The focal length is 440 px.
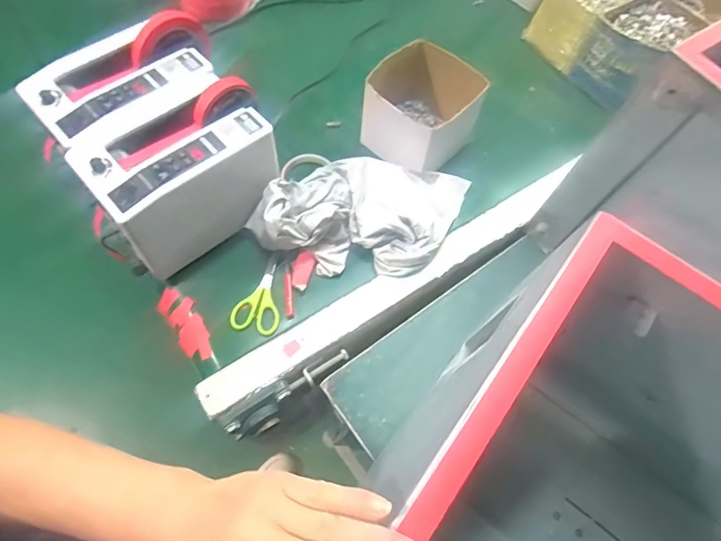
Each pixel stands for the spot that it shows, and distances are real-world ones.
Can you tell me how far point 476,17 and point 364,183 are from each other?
53.1cm

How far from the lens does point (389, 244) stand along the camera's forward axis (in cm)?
60.5

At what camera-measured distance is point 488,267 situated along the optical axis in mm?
621

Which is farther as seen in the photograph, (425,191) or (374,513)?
(425,191)

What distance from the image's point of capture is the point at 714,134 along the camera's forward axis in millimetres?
399

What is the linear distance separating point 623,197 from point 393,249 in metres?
0.274

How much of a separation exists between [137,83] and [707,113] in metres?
0.616

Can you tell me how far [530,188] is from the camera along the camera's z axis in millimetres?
684

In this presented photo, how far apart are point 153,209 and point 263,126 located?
162mm

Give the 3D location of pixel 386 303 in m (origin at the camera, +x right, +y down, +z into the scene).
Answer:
(0.034, 0.044, 0.590)

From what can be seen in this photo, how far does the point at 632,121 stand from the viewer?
450 mm

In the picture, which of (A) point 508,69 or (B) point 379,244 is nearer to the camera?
(B) point 379,244

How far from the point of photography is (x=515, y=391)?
0.251 m

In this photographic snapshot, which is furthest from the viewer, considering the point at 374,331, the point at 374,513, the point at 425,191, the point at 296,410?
the point at 296,410

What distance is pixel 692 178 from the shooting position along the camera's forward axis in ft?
1.428

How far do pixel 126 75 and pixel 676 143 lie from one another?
635 millimetres

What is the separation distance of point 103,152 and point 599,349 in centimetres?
57.1

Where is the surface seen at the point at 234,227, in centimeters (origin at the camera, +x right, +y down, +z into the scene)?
(-17.6, -6.0, 61.3)

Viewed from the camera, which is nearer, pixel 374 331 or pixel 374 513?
pixel 374 513

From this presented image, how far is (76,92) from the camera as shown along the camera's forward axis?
1.807ft

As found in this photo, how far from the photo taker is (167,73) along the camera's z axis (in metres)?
0.559

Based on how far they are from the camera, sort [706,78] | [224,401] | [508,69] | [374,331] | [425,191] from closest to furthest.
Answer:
1. [706,78]
2. [224,401]
3. [374,331]
4. [425,191]
5. [508,69]

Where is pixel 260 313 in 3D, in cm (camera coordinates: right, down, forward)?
(-13.1, 5.6, 57.1)
